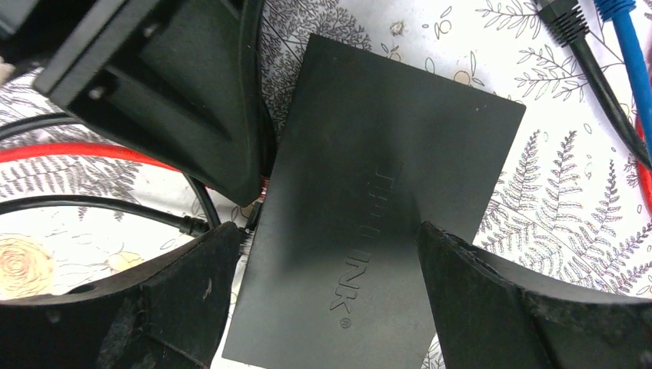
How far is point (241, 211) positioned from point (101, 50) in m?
0.10

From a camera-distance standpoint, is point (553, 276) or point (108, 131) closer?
point (108, 131)

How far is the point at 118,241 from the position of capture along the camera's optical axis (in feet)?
0.58

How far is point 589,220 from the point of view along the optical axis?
0.18m

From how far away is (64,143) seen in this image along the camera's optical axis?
6.20 inches

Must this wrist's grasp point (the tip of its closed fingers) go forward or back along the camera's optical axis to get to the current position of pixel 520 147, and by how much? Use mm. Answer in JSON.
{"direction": "forward", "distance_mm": 25}

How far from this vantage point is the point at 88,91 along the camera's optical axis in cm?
10.6

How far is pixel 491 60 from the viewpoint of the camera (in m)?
0.17

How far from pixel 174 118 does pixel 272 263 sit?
0.249 ft

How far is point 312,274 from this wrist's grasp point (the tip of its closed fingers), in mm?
25

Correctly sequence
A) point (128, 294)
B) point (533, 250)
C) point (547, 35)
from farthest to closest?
point (533, 250)
point (547, 35)
point (128, 294)

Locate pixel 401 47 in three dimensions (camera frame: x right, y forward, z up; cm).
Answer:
(3.6, 16.2, 6.9)

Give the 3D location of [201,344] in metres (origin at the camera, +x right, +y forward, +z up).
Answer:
(-0.041, 0.106, -0.050)

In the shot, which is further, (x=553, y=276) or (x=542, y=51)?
(x=553, y=276)

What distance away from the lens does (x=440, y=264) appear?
11.8 cm

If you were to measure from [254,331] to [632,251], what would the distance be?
216 mm

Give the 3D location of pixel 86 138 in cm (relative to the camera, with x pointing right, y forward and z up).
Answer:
(-12.1, 16.4, 2.5)

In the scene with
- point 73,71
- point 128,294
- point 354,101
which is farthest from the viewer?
point 354,101

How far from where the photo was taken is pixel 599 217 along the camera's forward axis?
7.27 inches

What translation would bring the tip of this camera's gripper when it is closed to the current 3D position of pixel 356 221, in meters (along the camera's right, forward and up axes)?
(0.013, 0.004, 0.003)

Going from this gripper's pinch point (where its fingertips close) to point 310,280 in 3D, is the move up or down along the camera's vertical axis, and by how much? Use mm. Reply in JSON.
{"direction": "down", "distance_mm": 25}

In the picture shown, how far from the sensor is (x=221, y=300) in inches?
4.90

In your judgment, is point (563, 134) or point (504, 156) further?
point (563, 134)

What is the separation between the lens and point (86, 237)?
0.17 m

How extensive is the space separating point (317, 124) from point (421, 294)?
0.10 m

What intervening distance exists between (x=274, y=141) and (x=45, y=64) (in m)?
0.09

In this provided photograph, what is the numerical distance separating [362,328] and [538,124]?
0.14 meters
